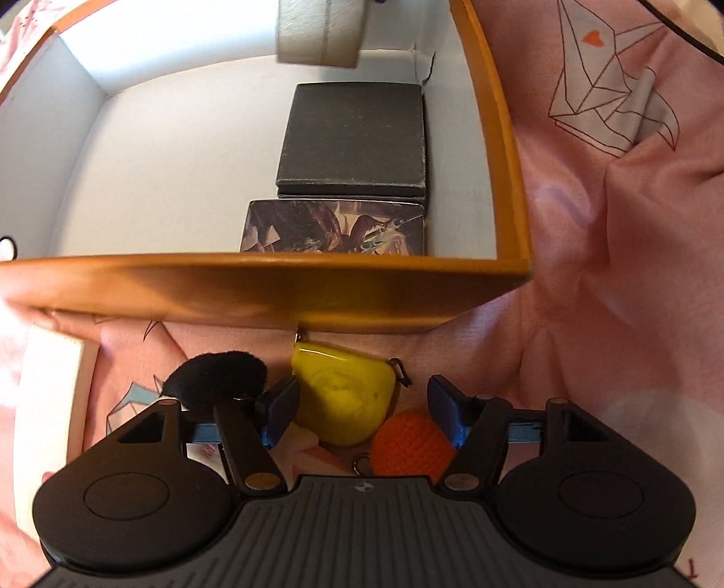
Q1. For this image, determine the depth of the spot at pixel [310, 420]. Measure in centimeters. Return JSON.
A1. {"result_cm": 14.0}

Q2. Tell me the distance between the spot at pixel [179, 69] and the spot at pixel [334, 487]. Measure in centimeters. Return JSON.
A2. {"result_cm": 29.7}

Q3. Point to a yellow charm, then give the depth in centimeters. Return JSON.
A3. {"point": [342, 391], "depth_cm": 14.1}

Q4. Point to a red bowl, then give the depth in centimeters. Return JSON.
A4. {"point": null, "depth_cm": null}

